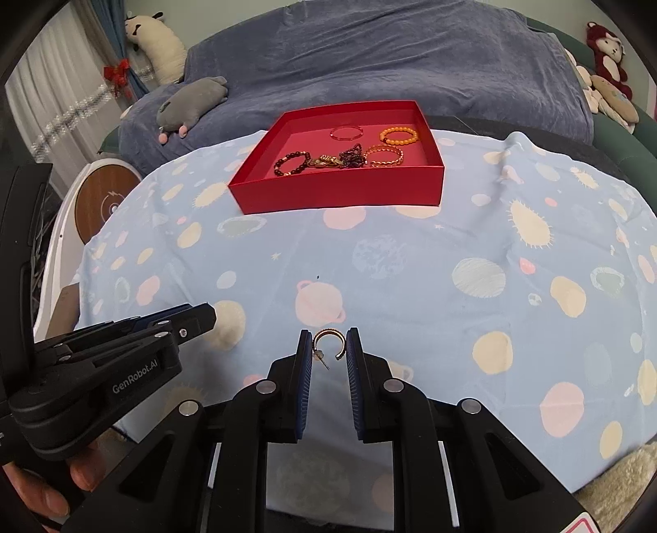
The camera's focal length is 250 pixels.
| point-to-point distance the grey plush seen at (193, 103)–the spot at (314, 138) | 95.6 centimeters |
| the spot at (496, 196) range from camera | 23.5 centimeters |
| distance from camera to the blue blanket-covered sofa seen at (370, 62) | 84.0 centimeters |
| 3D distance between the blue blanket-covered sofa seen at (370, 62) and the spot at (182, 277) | 118.4 centimeters |
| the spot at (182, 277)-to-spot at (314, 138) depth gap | 13.6 centimeters |
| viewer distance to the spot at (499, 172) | 26.1 centimeters |
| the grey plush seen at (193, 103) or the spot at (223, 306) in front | the spot at (223, 306) |
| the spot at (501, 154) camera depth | 28.2 centimeters |
